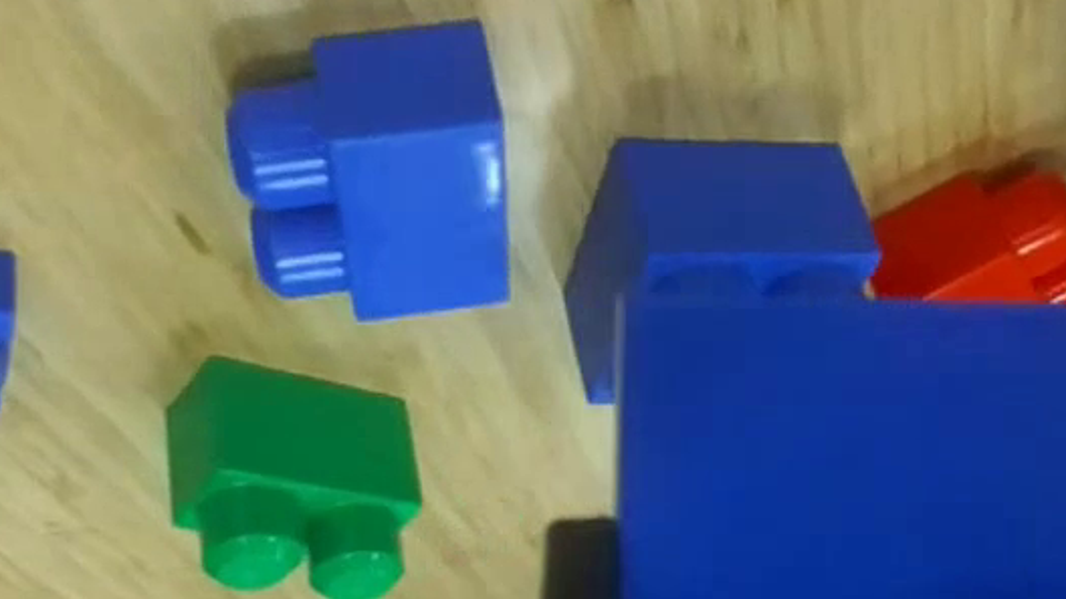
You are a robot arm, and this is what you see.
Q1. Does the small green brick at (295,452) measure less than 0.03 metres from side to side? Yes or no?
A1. No

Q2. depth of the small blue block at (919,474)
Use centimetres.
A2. About 14.8 centimetres

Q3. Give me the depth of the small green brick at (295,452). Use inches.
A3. About 15.8 inches

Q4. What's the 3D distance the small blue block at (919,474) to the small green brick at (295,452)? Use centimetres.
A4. About 28.1 centimetres

